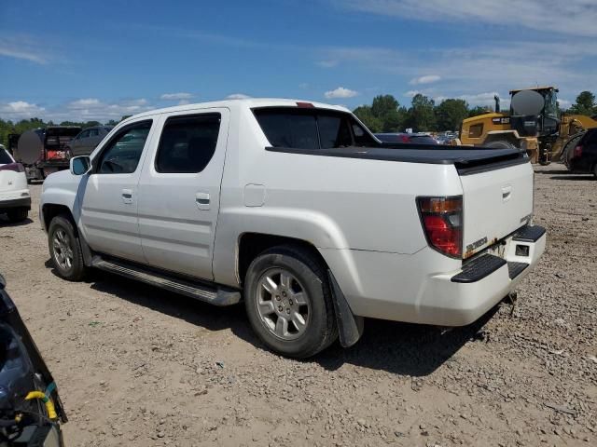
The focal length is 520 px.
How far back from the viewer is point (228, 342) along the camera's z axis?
416cm

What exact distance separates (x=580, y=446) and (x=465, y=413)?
1.96ft

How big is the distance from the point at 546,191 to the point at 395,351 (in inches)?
405

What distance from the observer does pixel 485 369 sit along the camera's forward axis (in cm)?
352

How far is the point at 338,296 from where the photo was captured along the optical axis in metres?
3.41

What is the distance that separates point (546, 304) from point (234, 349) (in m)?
2.76

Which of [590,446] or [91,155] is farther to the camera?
[91,155]

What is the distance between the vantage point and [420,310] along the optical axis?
313 centimetres

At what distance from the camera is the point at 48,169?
63.6ft

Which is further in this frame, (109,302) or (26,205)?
(26,205)

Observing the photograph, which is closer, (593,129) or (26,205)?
(26,205)

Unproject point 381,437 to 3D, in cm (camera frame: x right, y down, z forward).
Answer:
(46, 118, 286)

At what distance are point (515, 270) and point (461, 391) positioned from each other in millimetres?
966

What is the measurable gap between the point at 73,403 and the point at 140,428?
591mm

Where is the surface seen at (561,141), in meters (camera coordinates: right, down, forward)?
(9.47, -2.98, 18.62)

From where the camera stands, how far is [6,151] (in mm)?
10453

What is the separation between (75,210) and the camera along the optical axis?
560 centimetres

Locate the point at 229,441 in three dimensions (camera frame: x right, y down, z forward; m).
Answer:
(-0.39, 1.22, 2.88)

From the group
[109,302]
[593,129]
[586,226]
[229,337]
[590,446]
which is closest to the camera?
[590,446]

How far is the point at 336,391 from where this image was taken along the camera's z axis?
3342mm

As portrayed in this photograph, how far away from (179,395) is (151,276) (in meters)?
1.66

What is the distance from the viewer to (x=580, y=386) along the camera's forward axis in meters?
3.26

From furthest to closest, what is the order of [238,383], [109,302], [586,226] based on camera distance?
1. [586,226]
2. [109,302]
3. [238,383]
